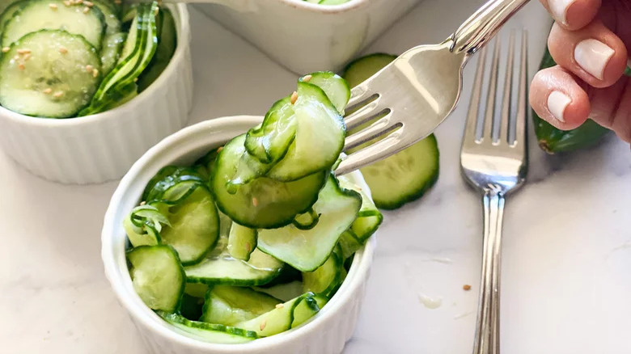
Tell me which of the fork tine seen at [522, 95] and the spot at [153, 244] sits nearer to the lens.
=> The spot at [153, 244]
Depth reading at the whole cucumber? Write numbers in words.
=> Thirty-nine centimetres
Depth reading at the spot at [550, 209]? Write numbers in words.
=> Thirty-nine centimetres
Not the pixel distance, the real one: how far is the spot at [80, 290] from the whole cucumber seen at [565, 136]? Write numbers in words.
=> Nineteen centimetres
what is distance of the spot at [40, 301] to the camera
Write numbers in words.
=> Thirty-seven centimetres
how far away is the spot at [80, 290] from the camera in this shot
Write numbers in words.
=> Thirty-eight centimetres
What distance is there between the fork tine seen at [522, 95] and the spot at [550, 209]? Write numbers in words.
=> Four centimetres
